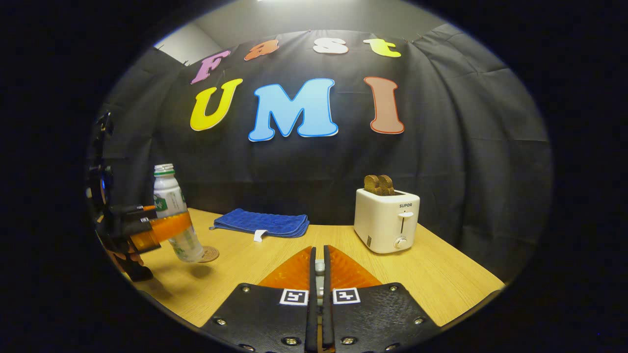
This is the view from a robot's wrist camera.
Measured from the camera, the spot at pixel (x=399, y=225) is 12in away.
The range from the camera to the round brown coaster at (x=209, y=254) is 11in.
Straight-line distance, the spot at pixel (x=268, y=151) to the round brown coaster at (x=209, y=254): 18in.
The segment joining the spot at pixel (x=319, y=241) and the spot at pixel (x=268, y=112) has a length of 23in.
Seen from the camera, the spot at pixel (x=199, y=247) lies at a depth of 8in.
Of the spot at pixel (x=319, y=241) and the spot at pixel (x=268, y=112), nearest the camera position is the spot at pixel (x=319, y=241).
